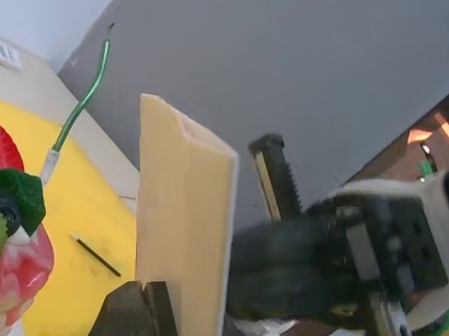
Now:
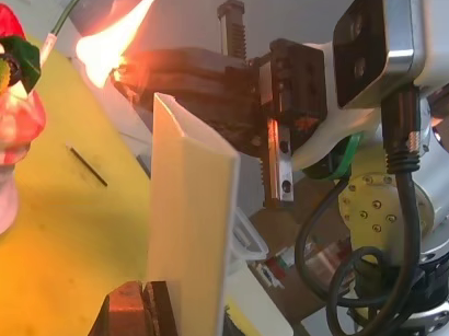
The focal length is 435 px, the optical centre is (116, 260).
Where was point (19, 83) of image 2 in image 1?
[19, 230]
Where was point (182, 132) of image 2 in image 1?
on the gripper
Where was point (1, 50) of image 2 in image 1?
out of view
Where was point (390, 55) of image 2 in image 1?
out of view
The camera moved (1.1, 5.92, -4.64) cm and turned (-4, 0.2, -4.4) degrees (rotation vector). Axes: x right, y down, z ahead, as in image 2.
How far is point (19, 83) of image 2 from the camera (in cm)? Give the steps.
In image 1: (19, 230)
Lens distortion: small
With the camera's turn undone = (19, 230) rotated by (4, -0.2, 4.4) degrees = (20, 192)
Shift in y = 192 - 83 = 109 px
Pixels from centre = 192 - 260 = -68 px
Depth = (focal length · move down - pixels from centre · move ahead) / shift = (435 · 5.92 - (-68) · (-4.64)) / 109 = (2575.2 - 315.52) / 109 = 2259.68 / 109 = 20.7 cm
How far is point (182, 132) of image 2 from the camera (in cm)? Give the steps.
In image 1: it moves with the camera, so can't triangulate
Depth ≈ 6.6 cm
